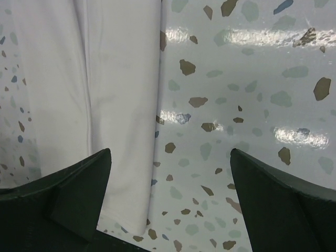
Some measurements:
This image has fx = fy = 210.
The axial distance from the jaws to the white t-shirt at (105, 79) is 13.4 centimetres.
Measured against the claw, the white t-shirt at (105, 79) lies left.
